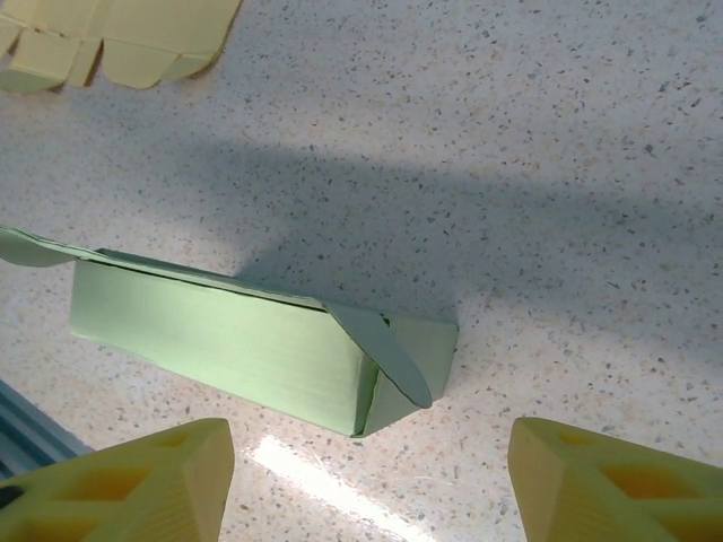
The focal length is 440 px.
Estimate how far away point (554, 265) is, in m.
0.219
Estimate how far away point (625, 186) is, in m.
0.212
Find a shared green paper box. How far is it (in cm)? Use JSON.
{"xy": [345, 367], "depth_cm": 14.0}
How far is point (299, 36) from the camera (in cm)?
31.0
